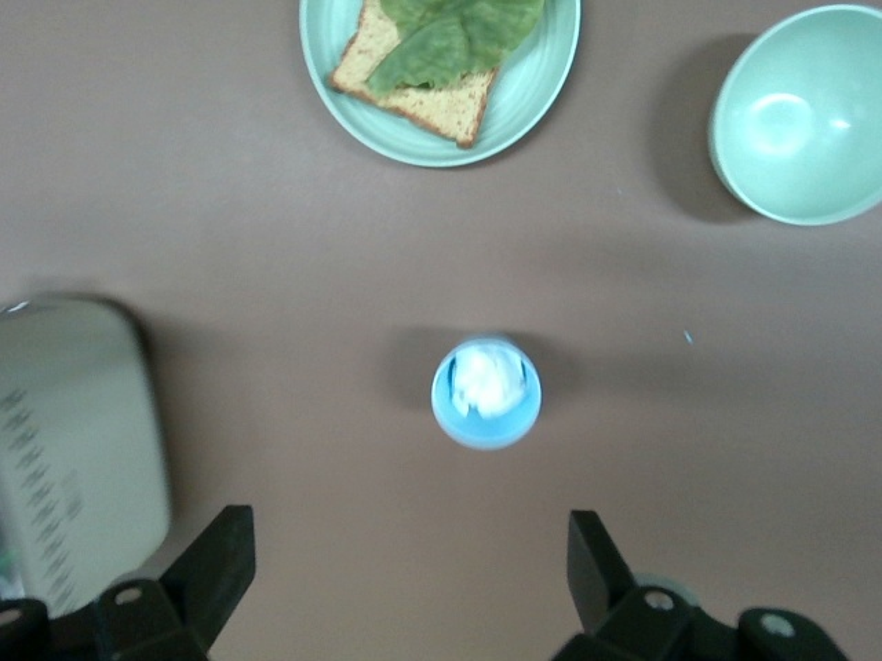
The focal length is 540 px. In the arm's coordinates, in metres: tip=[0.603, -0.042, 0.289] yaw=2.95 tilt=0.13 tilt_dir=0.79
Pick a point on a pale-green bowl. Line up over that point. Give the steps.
Pale-green bowl: at (806, 119)
Spot straight below the gripper: (454, 354)
Error right in the picture ≈ 0.257 m
Error up in the picture ≈ 0.168 m
Picture right, in the arm's axes = (cos(yaw), sin(yaw)) = (cos(2.95), sin(2.95)) = (-0.982, 0.190)
Picture up, in the arm's axes = (-sin(yaw), cos(yaw)) = (-0.190, -0.982)
Move = error right × picture right + error up × picture up = 0.257 × (-0.982, 0.190) + 0.168 × (-0.190, -0.982) = (-0.284, -0.116) m
New position = tip + move = (0.603, -0.042) + (-0.284, -0.116) = (0.319, -0.158) m
Distance to move = √((-0.284)² + (-0.116)²) = 0.307 m
Lined up before moving (within 0.02 m)? 0.307 ≥ 0.02, so no
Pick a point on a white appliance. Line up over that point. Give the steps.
White appliance: at (69, 455)
Spot straight below the gripper: (454, 354)
Error right in the picture ≈ -0.270 m
Error up in the picture ≈ -0.056 m
Picture right, in the arm's axes = (cos(yaw), sin(yaw)) = (cos(2.95), sin(2.95)) = (-0.982, 0.190)
Picture up, in the arm's axes = (-sin(yaw), cos(yaw)) = (-0.190, -0.982)
Move = error right × picture right + error up × picture up = -0.270 × (-0.982, 0.190) + (-0.056) × (-0.190, -0.982) = (0.276, 0.004) m
New position = tip + move = (0.603, -0.042) + (0.276, 0.004) = (0.879, -0.038) m
Distance to move = √(0.276² + 0.004²) = 0.276 m
Lined up before moving (within 0.02 m)? 0.276 ≥ 0.02, so no
